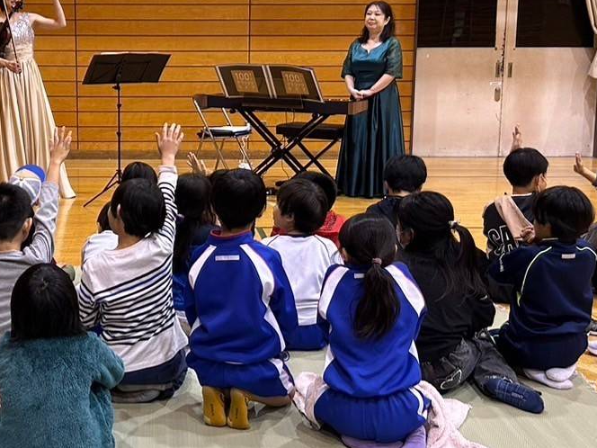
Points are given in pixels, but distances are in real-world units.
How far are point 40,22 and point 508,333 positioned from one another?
4107mm

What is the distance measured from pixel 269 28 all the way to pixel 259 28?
97mm

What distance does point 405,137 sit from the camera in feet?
31.1

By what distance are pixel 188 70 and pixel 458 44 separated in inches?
108

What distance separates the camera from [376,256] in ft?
9.36

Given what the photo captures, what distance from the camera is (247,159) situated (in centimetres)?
809

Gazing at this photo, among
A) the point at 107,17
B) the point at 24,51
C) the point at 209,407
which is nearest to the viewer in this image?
the point at 209,407

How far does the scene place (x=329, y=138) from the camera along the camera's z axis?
723cm

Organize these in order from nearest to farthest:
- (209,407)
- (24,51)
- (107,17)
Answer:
(209,407), (24,51), (107,17)

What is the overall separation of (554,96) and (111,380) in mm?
7894

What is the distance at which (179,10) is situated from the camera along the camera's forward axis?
8.77 meters

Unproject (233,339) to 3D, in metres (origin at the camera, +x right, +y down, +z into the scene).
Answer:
(-0.22, 0.38, 3.04)

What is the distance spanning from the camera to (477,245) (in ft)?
19.4

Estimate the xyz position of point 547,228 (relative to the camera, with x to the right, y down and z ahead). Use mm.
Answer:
(923, 12, 3590)

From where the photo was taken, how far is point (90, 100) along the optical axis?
8811mm

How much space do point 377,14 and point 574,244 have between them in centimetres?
371

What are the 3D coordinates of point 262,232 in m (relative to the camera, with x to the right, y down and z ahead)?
(-0.24, 0.05, 5.81)

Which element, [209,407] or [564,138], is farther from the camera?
[564,138]

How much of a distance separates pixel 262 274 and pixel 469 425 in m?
0.89

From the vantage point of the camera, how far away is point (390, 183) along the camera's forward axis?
14.0ft

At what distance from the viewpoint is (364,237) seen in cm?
283

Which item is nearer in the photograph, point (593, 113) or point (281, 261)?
point (281, 261)

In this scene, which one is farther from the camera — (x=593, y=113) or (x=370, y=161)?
(x=593, y=113)
